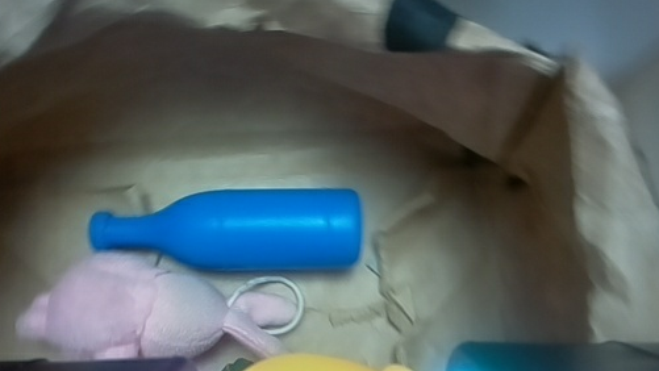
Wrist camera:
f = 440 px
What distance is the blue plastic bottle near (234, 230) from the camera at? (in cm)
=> Depth: 17.1 centimeters.
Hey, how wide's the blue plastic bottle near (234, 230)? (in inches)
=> Maybe 1.3 inches.
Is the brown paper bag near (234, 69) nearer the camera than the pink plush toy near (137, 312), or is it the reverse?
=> The pink plush toy is nearer the lens.
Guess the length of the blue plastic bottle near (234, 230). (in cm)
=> About 11.2 centimeters.
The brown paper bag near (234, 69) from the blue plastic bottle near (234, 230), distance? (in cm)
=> roughly 6.6 centimeters
